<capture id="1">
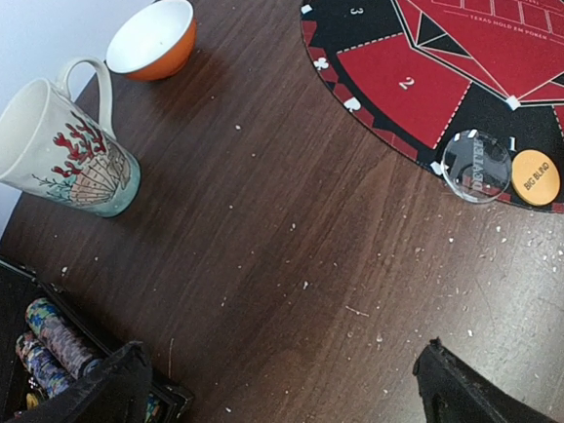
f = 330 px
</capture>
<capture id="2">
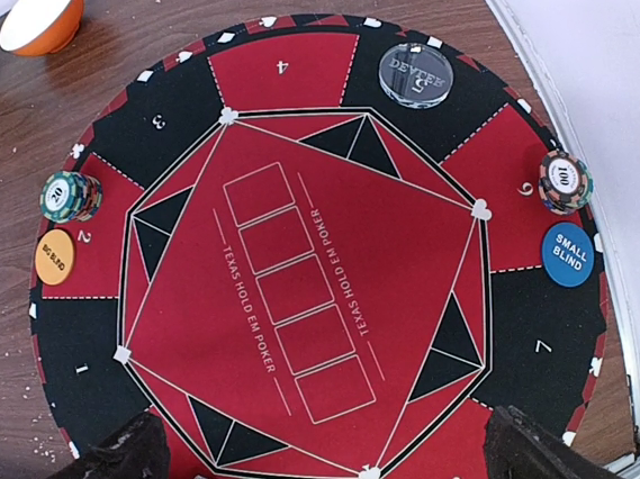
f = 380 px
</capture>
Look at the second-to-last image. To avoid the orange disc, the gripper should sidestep left.
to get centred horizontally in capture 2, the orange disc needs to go right.
